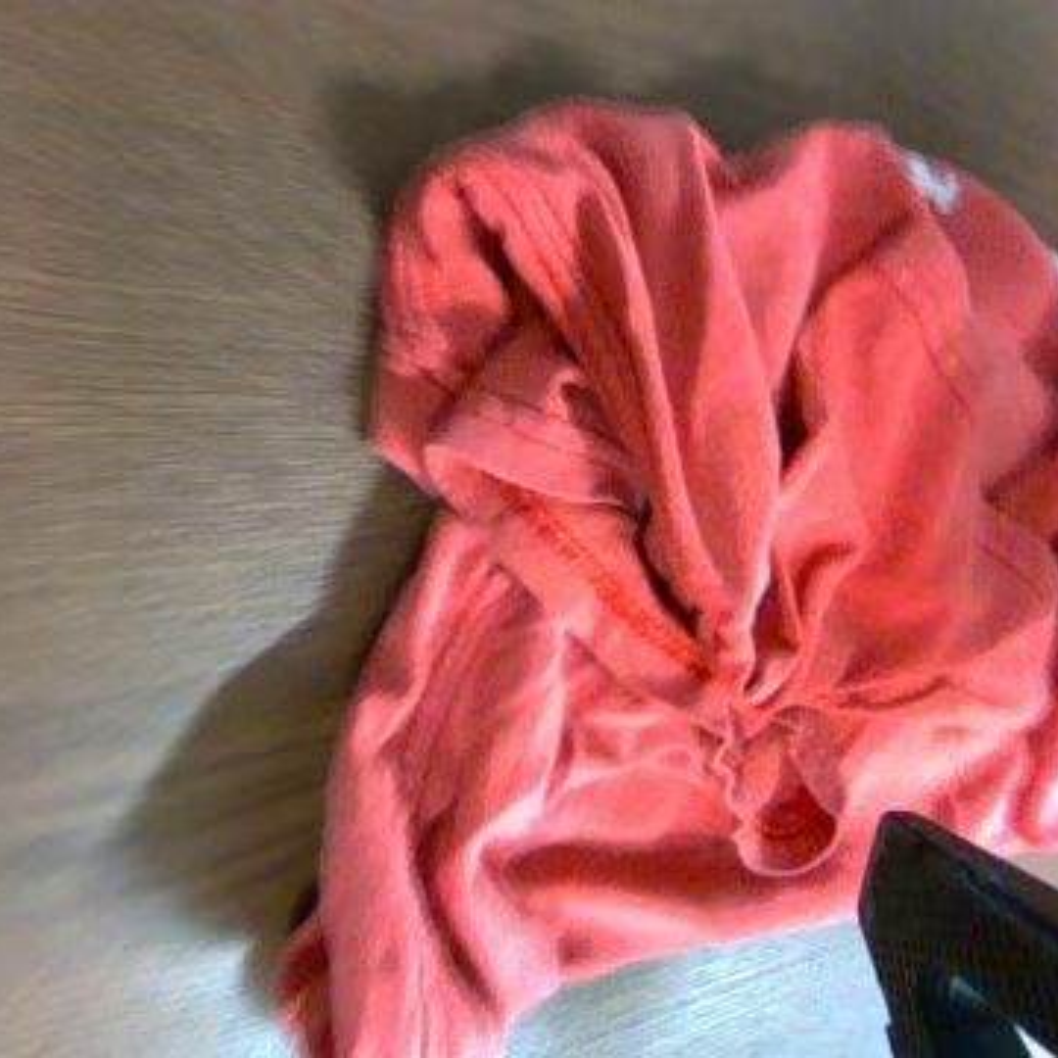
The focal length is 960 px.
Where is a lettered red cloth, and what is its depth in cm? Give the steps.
Position in the image: (847, 474)
Edges: (750, 934), (864, 131)
Apparent size = √((864 - 750)² + (934 - 131)²) = 811 px
Real size ≈ 20.3 cm
Distance from the camera = focal length × real size / apparent size = 960 × 20.3 / 811 = 24.0 cm
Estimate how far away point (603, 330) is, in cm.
19.1
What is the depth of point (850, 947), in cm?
30.9
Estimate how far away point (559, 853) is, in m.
0.215
